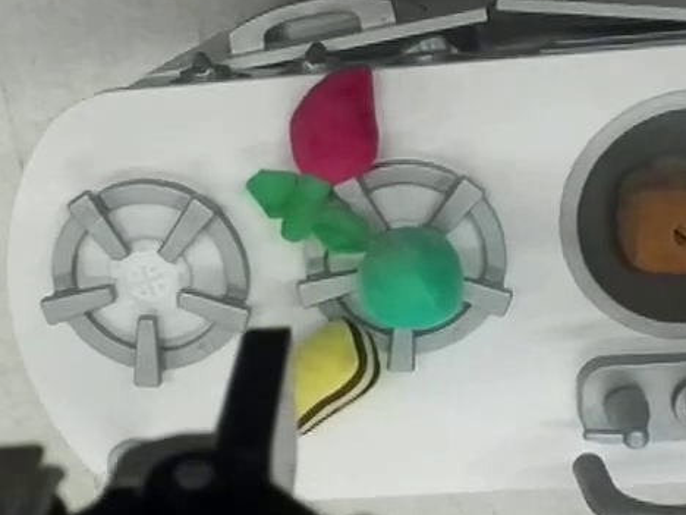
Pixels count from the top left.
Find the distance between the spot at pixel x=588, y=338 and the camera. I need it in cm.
Somewhere near 72.1 centimeters.
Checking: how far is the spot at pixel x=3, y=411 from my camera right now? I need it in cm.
The depth is 131.9 centimeters.
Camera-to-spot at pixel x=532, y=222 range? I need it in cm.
Looks like 70.1 centimeters.
